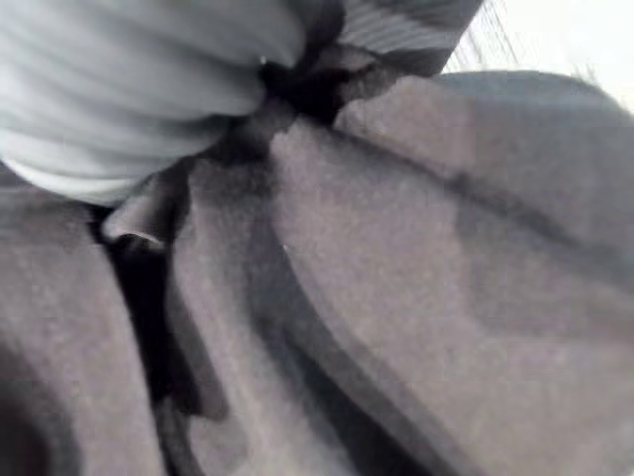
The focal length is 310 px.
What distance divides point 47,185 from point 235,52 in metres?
0.053

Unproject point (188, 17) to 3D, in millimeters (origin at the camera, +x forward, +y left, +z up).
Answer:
(64, 23, 48)

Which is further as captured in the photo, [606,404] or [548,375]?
[606,404]

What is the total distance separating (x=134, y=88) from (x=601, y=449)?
132mm

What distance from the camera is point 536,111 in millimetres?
68

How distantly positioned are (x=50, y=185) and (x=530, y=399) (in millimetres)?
98

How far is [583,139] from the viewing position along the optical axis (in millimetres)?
66

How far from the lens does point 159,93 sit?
0.074 metres

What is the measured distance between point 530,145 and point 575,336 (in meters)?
0.042

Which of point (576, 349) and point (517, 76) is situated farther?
point (517, 76)

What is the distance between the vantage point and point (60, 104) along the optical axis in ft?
0.224

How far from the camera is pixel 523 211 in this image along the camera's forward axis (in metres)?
0.056

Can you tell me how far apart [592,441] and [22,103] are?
0.146 m

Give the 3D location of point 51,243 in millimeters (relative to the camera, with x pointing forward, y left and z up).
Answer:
(72, 58, 2)

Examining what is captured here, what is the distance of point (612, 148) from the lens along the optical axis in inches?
2.45

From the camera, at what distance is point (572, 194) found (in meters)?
0.056

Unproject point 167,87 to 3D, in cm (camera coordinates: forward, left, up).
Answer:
(7.4, 3.2, 3.9)

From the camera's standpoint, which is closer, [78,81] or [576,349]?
[576,349]

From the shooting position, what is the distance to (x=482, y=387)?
4.8cm

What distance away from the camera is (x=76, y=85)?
0.066 meters

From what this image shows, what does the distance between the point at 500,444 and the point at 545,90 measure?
0.074 metres
